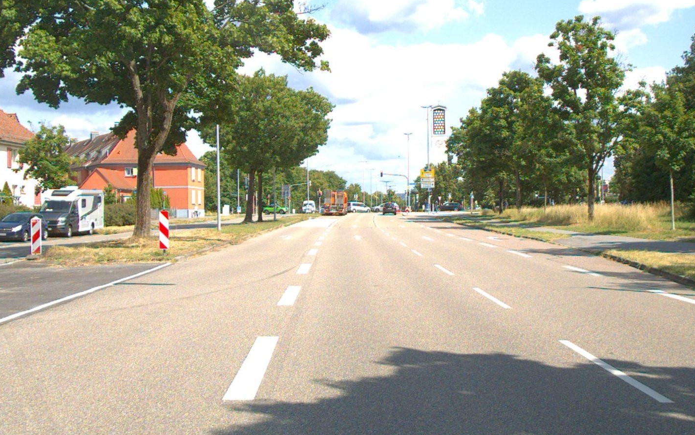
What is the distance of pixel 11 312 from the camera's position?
36.8ft

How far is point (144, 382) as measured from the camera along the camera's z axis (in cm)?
685

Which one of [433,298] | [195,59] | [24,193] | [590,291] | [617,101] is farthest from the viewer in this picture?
[24,193]

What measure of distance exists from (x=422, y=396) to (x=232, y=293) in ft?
25.1

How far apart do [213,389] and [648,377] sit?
12.8 ft

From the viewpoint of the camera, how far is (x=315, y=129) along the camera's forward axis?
61.7 metres

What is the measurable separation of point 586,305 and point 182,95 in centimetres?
2253

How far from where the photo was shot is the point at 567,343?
890cm

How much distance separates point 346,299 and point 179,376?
19.7ft

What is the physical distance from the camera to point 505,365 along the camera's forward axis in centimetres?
763

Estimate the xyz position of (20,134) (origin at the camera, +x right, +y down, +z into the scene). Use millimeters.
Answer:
(-26313, -6380, 63951)

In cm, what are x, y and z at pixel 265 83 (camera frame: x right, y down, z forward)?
(-608, -943, 5845)

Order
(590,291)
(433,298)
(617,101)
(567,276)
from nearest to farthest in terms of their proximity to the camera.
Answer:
(433,298)
(590,291)
(567,276)
(617,101)

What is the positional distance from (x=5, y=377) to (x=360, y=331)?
13.2ft

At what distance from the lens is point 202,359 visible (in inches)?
309

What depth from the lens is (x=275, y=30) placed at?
30.5 meters

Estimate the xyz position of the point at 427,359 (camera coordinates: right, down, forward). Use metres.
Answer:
(0.80, 1.36, 7.89)

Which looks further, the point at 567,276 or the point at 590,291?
the point at 567,276

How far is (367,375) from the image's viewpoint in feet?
23.4

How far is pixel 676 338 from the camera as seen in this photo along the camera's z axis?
369 inches

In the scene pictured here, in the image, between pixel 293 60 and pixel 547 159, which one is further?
pixel 547 159

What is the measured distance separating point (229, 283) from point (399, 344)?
742cm

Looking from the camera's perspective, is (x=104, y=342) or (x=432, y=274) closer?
(x=104, y=342)
